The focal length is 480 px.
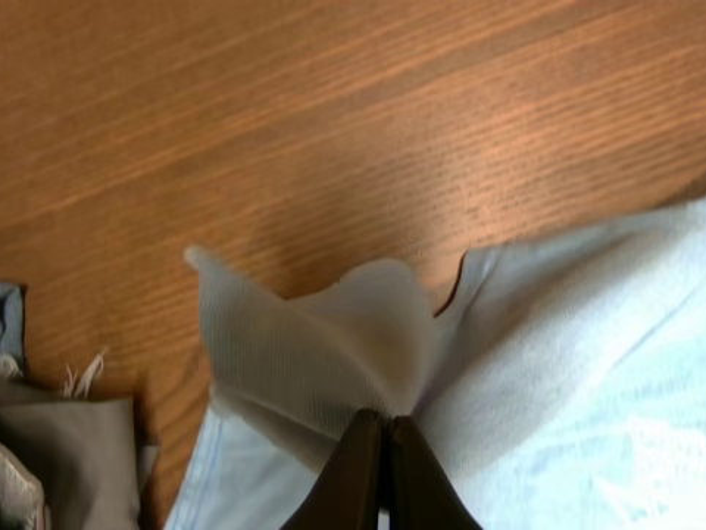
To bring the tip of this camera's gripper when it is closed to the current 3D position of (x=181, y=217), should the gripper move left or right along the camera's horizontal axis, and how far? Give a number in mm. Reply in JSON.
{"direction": "left", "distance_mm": 91}

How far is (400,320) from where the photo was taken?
20.9 cm

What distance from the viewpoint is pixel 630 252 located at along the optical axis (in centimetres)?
20.3

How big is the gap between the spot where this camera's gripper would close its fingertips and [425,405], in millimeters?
125

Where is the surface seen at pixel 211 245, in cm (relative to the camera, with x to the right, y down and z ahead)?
(-7.0, -1.0, 24.2)

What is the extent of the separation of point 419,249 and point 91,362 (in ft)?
0.57

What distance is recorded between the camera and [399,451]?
0.244 feet

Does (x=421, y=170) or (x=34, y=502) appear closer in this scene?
(x=34, y=502)

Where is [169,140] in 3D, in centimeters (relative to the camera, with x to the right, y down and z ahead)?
(-9.0, -6.2, 24.4)

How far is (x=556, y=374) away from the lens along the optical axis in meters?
0.20

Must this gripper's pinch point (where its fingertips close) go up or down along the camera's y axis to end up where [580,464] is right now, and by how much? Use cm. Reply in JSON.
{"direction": "down", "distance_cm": 6.2}

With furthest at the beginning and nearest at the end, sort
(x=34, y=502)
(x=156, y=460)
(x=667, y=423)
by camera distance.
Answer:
(x=156, y=460)
(x=667, y=423)
(x=34, y=502)

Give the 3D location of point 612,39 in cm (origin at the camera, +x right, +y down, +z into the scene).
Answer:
(12.3, -10.7, 21.6)

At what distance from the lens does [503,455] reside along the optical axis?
0.22 meters

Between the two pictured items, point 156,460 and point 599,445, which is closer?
point 599,445

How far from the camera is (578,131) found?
0.717 ft

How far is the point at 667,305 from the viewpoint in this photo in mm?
204

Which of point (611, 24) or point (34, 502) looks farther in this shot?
point (611, 24)

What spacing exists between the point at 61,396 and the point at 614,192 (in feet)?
0.93

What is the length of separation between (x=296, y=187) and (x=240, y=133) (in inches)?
1.53

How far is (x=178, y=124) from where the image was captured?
0.799 ft

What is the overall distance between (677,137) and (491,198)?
9.1 centimetres

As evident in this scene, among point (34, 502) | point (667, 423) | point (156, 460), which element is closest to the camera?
point (34, 502)

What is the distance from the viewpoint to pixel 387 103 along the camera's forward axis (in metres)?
0.23

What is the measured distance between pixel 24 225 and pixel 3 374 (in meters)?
0.07

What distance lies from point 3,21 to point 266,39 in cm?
13.6

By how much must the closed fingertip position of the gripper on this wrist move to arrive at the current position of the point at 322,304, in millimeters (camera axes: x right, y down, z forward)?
(-19, -16, 122)
